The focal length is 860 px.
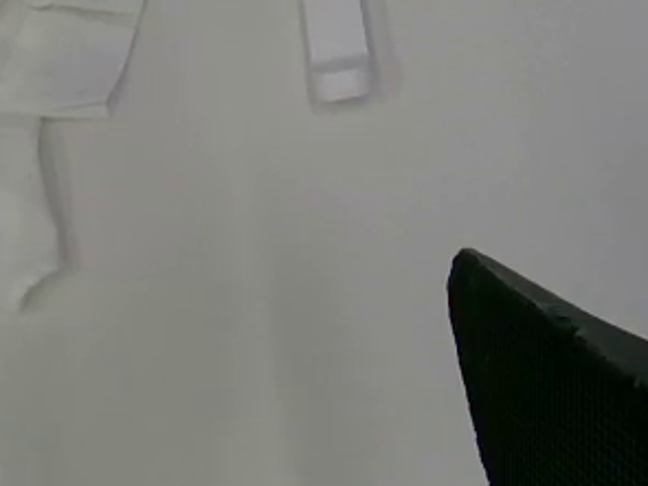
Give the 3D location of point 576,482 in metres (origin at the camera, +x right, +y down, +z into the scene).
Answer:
(0.029, 0.028, 0.111)

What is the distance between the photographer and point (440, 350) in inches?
15.96

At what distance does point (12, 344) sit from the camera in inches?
16.55

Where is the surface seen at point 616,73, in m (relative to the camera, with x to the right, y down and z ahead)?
(0.142, -0.084, 0.438)

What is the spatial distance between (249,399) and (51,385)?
0.097 m

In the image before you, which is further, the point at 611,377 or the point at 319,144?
the point at 319,144

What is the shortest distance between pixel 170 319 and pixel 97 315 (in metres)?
0.037

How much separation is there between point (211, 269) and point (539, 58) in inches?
7.69

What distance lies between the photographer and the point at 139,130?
0.449 m

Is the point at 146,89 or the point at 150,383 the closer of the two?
the point at 150,383

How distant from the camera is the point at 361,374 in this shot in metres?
0.405

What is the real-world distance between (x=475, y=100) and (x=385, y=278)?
10.2cm

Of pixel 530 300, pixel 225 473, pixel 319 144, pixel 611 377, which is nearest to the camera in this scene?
pixel 611 377

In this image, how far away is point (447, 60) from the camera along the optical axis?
17.61 inches

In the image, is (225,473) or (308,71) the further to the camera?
(308,71)

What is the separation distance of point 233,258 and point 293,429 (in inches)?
3.36

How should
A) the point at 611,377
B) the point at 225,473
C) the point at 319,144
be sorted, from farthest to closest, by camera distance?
the point at 319,144, the point at 225,473, the point at 611,377

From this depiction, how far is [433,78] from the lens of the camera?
0.445 metres

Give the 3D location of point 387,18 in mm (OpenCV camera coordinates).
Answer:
(33, -119, 456)

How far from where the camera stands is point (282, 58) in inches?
17.93

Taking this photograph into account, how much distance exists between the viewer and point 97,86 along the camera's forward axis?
17.91 inches

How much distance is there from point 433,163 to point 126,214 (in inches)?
6.16

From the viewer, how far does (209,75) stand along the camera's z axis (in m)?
0.456
